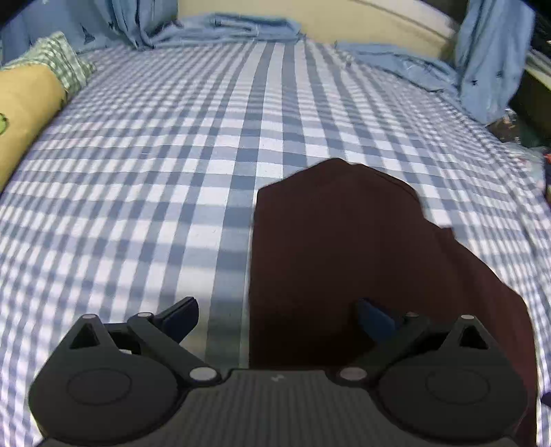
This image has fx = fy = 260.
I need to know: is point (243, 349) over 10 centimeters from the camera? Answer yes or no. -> Yes.
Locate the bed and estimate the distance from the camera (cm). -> (138, 172), 28.4 centimeters
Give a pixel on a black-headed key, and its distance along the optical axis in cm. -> The camera can't see the black-headed key from here.
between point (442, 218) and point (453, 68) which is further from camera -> Point (453, 68), by depth.
